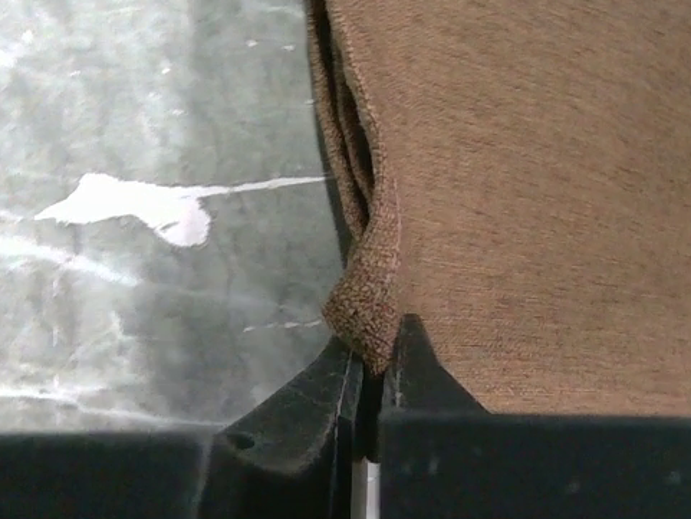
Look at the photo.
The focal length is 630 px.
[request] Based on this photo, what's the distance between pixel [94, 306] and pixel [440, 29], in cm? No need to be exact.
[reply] 11cm.
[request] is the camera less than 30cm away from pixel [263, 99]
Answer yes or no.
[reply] Yes.
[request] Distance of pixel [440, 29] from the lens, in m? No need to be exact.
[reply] 0.17m.
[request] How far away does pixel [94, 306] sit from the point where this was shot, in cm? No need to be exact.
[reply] 14cm.
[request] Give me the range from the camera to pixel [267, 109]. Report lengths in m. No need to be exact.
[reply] 0.15m.
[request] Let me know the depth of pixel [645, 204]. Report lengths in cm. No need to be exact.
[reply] 21cm.
